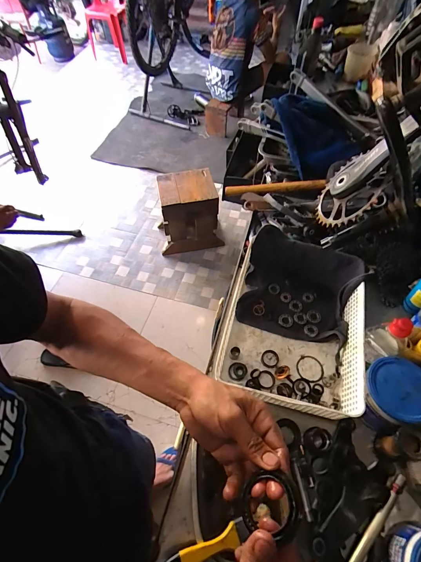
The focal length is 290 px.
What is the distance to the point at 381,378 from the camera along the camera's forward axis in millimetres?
477

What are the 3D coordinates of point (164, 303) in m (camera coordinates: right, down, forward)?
(-0.258, 0.123, 1.614)

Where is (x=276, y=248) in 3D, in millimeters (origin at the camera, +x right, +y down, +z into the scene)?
(148, -72, 652)

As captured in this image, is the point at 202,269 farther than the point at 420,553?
Yes

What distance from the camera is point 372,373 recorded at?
0.49 m

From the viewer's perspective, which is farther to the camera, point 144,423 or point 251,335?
point 144,423

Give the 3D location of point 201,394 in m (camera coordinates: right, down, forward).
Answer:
(-0.010, 0.128, 0.329)

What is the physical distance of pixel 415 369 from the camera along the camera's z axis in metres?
0.48

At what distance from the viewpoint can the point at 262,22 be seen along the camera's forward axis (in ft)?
5.87

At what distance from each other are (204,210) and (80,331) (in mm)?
1270

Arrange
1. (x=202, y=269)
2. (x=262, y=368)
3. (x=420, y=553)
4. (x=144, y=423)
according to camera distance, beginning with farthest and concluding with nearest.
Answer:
(x=202, y=269) > (x=144, y=423) > (x=262, y=368) > (x=420, y=553)

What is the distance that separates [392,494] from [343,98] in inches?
45.45

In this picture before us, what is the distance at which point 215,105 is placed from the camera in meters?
2.36

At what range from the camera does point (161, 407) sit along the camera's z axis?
1.31 metres

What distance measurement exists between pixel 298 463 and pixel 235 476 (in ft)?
0.65

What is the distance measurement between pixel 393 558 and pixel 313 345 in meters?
0.32

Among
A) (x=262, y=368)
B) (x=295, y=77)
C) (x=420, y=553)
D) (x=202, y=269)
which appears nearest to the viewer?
(x=420, y=553)

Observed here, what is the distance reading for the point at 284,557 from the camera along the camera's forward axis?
0.26 metres

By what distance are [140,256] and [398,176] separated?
5.025 feet

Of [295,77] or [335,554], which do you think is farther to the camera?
[295,77]

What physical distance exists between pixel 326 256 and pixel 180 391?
447 millimetres

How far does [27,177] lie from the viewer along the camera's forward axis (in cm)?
221.1

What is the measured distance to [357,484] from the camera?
452 mm
